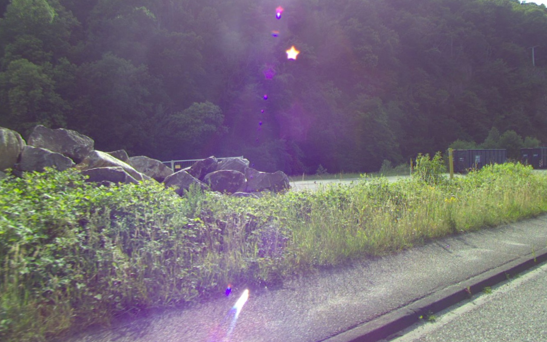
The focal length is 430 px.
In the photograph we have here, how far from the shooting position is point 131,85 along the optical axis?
69.7m

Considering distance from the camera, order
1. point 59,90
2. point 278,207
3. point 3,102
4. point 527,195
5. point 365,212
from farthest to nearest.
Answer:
point 59,90, point 3,102, point 527,195, point 365,212, point 278,207

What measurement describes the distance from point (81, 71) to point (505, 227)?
7194 centimetres

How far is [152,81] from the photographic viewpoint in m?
77.4

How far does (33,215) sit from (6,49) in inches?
3107

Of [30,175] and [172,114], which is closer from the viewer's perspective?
[30,175]

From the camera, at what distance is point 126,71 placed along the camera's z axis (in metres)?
67.7

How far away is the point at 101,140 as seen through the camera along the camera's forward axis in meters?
67.5

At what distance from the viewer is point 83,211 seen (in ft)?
15.0

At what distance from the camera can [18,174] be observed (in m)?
6.87

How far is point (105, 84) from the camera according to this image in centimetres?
6609

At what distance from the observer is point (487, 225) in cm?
819

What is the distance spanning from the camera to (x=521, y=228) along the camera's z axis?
26.3 ft

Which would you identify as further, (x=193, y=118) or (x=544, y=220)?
(x=193, y=118)

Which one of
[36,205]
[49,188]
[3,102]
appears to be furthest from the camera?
[3,102]

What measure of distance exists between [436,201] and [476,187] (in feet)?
8.79

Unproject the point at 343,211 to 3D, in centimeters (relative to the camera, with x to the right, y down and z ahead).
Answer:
(111, 63, 698)

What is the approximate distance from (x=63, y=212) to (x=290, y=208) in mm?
3162

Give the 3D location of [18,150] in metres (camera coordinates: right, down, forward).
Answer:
(-4.37, -0.33, 7.14)

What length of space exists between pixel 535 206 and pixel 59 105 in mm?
70361

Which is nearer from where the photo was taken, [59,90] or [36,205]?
[36,205]

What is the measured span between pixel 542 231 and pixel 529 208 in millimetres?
2214

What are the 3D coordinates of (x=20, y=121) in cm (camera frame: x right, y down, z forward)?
(-3741, -696, 6145)
